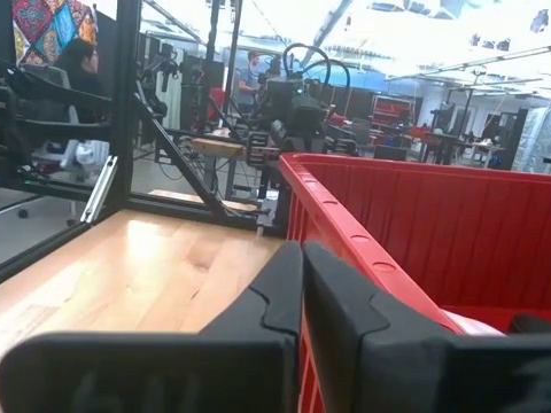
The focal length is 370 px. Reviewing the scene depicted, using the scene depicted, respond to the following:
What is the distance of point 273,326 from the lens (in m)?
0.062

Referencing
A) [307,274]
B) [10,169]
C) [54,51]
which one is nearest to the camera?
[307,274]

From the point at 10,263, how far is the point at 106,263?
0.121 metres

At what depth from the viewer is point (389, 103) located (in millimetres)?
5400

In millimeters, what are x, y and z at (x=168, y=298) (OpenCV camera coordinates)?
(-140, 120, 481)

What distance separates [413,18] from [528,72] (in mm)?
1727

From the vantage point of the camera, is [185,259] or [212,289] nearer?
[212,289]

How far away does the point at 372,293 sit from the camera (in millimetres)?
76

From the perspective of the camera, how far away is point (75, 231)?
62.4 cm

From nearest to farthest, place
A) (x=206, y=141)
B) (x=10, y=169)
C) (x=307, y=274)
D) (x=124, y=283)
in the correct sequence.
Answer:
(x=307, y=274) < (x=124, y=283) < (x=10, y=169) < (x=206, y=141)

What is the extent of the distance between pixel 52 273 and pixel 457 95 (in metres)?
6.040

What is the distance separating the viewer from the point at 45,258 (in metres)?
0.529

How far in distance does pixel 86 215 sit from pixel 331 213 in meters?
0.593

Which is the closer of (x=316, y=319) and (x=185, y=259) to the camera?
(x=316, y=319)

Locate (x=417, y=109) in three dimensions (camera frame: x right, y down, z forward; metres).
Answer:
(2.068, -1.419, 5.503)

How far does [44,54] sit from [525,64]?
5.818m

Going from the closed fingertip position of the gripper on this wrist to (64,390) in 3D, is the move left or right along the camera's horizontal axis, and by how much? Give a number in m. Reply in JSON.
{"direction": "left", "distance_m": 0.027}

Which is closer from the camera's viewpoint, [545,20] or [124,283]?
[124,283]

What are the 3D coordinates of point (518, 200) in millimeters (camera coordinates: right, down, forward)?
(332, -9, 518)

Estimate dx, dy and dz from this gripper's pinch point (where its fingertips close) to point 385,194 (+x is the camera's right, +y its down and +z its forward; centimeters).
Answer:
(14.1, -3.4, 40.0)

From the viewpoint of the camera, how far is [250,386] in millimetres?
35

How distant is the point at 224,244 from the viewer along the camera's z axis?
26.78 inches

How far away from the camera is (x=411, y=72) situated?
5.355 m

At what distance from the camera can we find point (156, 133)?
2.439ft

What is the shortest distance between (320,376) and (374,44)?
5756 mm

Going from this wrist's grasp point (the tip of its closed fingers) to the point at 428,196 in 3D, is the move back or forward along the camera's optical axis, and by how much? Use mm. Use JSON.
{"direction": "forward", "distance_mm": 402}

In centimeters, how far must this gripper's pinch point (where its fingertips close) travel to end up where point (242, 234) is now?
64.2
